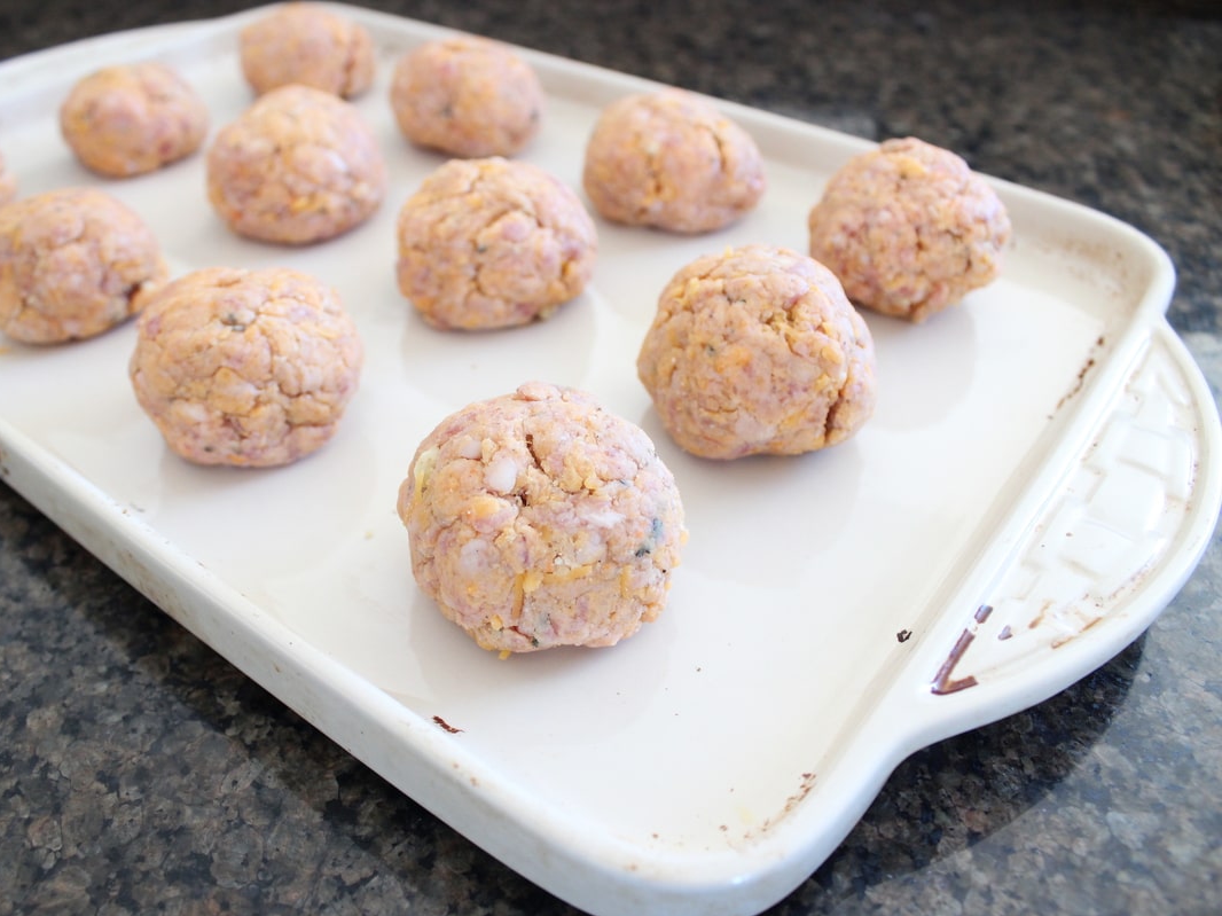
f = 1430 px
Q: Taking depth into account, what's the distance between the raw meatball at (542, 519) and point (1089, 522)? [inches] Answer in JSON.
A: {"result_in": 3.9}
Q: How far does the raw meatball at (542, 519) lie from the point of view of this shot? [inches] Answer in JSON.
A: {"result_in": 9.2}
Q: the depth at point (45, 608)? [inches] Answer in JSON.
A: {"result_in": 10.5}
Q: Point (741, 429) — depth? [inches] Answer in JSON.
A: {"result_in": 10.6}
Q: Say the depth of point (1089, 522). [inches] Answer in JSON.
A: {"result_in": 9.9}
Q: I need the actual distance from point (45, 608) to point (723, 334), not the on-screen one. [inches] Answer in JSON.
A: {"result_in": 5.4}
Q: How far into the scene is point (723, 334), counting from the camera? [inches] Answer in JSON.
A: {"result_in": 10.6}
